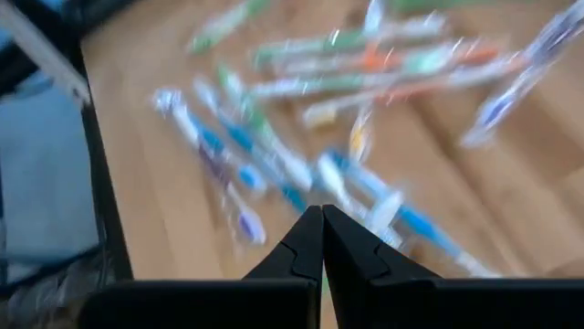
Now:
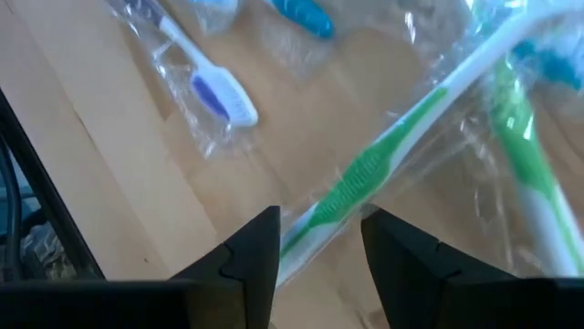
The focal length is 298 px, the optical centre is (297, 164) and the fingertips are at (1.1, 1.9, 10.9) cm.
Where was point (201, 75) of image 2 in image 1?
[244, 215]
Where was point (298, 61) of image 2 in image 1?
[289, 218]
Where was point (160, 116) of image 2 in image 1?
[213, 227]
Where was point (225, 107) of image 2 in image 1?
[253, 233]
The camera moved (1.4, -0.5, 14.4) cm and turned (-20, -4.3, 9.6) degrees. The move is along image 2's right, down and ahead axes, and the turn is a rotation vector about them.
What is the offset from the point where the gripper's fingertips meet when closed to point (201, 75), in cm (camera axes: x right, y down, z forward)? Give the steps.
Same point in image 1: (244, 215)
Lens distortion: small
Without the rotation = (244, 215) rotated by (20, 4.3, -9.6) degrees = (267, 117)
Disparity in x = 267 - 201 = 66 px
Pixels from centre = 267 - 297 = -30 px
Depth = (focal length * move right - pixels from centre * move ahead) / disparity = (298 * 1.4 - (-30) * 14.4) / 66 = (417.2 - (-432)) / 66 = 849.2 / 66 = 12.9 cm
Right of the camera = (x - centre x) * depth / focal length = (201 - 297) * 12.9 / 298 = -4.2 cm
Down from the camera = (y - centre y) * depth / focal length = (75 - 164) * 12.9 / 298 = -3.9 cm
From the fingertips = (right, down, depth) - fingertips = (-4.2, -3.9, 12.9) - (1.1, 1.9, 10.9) = (-5.3, -5.8, 2.0) cm
Between the fingers? no
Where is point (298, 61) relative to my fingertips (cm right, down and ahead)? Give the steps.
Same point in image 1: (289, 218)
Lens distortion: small
Without the rotation = (289, 218) rotated by (20, 4.3, -9.6) degrees = (312, 112)
Disparity in y = 112 - 61 = 51 px
Pixels from centre = 112 - 164 = -52 px
Depth = (focal length * move down - pixels from centre * move ahead) / disparity = (298 * (-0.5) - (-52) * 14.4) / 51 = (-149 - (-748.8)) / 51 = 599.8 / 51 = 11.8 cm
Right of the camera = (x - centre x) * depth / focal length = (298 - 297) * 11.8 / 298 = 0.0 cm
Down from the camera = (y - centre y) * depth / focal length = (61 - 164) * 11.8 / 298 = -4.1 cm
From the fingertips = (right, down, depth) - fingertips = (0.0, -4.1, 11.8) - (1.1, 1.9, 10.9) = (-1.1, -6.0, 0.9) cm
Between the fingers? no
